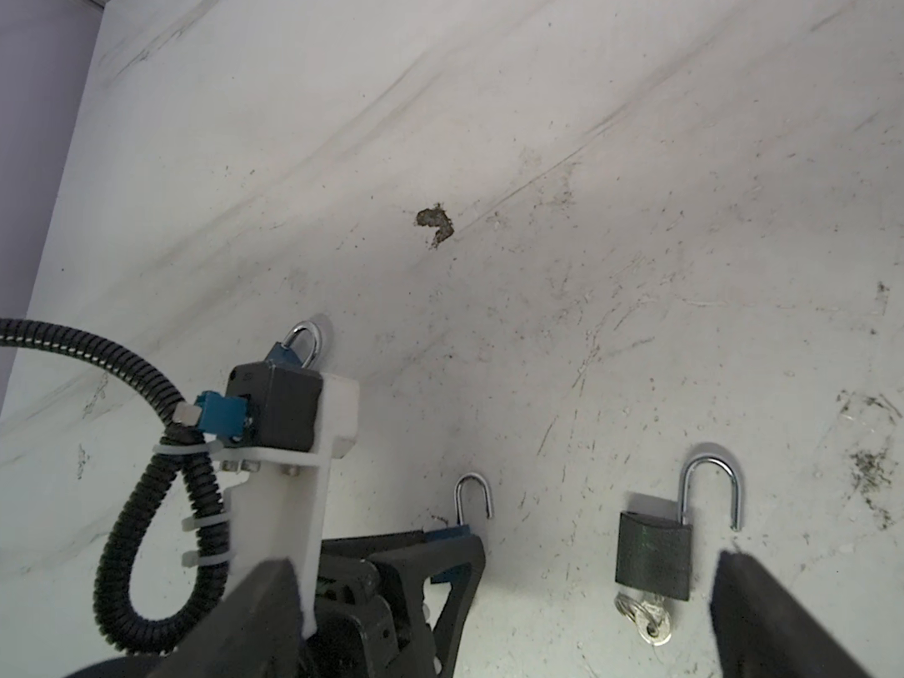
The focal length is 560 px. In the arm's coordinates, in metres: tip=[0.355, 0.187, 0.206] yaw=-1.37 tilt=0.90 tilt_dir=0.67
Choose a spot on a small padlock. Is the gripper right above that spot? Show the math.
Small padlock: at (655, 539)
Where the gripper would land: (703, 501)
Gap right in the picture ≈ -0.020 m
Gap up in the picture ≈ -0.014 m
Picture right, in the arm's axes = (cos(yaw), sin(yaw)) = (cos(-1.37), sin(-1.37)) = (0.199, -0.980)
Picture up, in the arm's axes = (-sin(yaw), cos(yaw)) = (0.980, 0.199)
Move = gap right × picture right + gap up × picture up = -0.020 × (0.199, -0.980) + (-0.014) × (0.980, 0.199) = (-0.018, 0.017) m
New position = tip + move = (0.355, 0.187) + (-0.018, 0.017) = (0.337, 0.204) m
Distance to move = √((-0.018)² + 0.017²) = 0.025 m
Lined up (within 0.02 m)? 0.025 ≥ 0.02, so no
